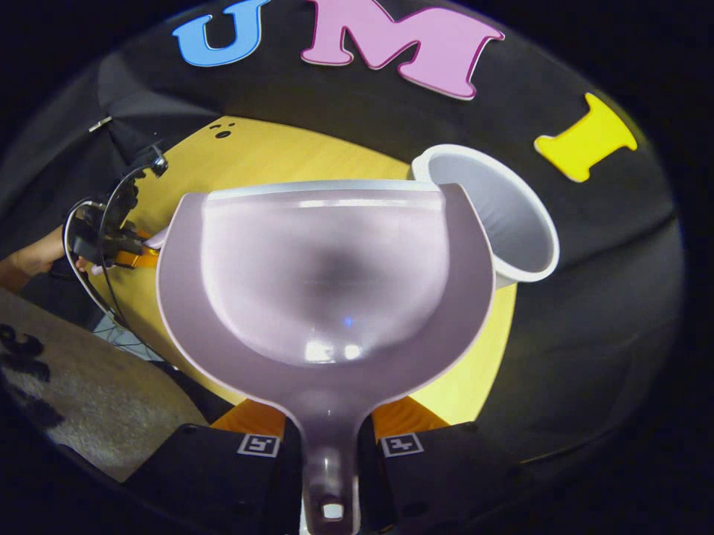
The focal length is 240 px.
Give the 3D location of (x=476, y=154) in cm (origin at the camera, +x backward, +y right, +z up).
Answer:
(-30.5, 19.6, 20.3)

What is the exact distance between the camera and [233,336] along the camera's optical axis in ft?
0.439

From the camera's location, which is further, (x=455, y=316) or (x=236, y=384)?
(x=455, y=316)

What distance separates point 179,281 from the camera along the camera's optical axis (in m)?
0.121

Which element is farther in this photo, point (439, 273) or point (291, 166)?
point (291, 166)

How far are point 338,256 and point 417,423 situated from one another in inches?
4.86

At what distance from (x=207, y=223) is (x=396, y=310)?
0.157m

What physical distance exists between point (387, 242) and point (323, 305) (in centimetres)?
6.5

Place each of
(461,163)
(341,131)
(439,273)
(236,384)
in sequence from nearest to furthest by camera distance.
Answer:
(236,384), (439,273), (461,163), (341,131)

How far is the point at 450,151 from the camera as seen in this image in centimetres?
29.1

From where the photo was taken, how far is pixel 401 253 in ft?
0.539

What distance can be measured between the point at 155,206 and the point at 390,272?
2.012ft

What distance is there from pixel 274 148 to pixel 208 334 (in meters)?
0.636

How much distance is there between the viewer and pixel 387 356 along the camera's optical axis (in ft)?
0.456

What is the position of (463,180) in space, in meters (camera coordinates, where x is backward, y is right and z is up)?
(-0.357, 0.188, 0.170)

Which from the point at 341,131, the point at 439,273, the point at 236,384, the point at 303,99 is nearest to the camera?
the point at 236,384

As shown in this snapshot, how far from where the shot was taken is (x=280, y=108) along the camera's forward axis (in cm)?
52.9

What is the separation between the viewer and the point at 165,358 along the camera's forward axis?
289 mm

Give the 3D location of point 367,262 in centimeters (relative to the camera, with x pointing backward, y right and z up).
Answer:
(-16.1, 0.7, 0.4)

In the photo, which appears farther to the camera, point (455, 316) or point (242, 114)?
point (242, 114)

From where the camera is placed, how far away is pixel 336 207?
0.161 meters

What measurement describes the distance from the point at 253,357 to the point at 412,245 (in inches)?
5.36

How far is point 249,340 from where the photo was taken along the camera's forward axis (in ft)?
0.448
